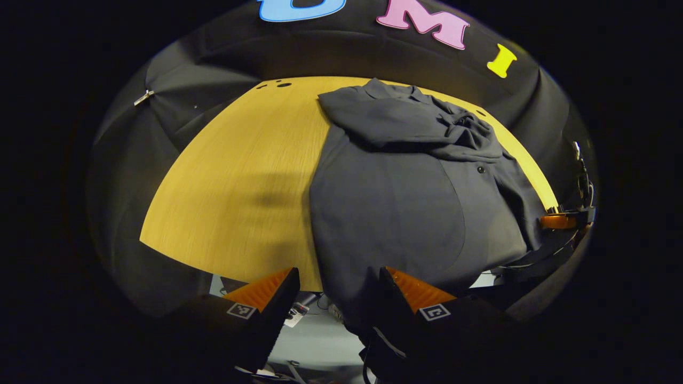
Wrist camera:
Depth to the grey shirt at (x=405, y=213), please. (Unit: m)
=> 0.179 metres
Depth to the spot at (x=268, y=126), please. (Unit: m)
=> 0.283 metres
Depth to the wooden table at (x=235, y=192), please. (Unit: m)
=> 0.192 metres
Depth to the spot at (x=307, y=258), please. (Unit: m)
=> 0.151 metres
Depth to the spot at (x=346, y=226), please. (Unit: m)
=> 0.169 metres
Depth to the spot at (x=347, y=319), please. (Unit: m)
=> 0.117 metres
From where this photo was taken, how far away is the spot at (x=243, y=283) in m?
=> 0.130 metres
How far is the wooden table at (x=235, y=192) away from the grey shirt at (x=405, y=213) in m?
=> 0.212 metres
